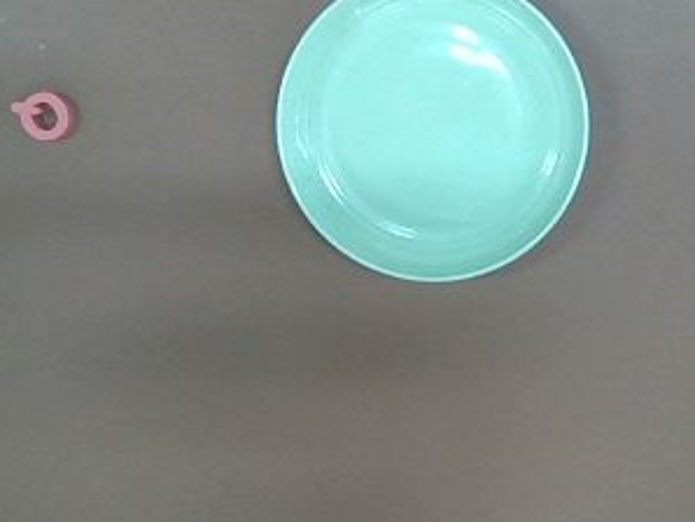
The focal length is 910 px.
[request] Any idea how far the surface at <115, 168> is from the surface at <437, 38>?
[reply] It comes to 23.5 cm.
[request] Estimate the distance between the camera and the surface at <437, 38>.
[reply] Close to 57.5 cm.
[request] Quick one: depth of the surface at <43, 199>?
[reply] Roughly 65.0 cm.
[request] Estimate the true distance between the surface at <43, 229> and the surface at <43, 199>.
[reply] 2.1 cm
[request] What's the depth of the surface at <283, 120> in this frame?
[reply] Depth: 58.3 cm.
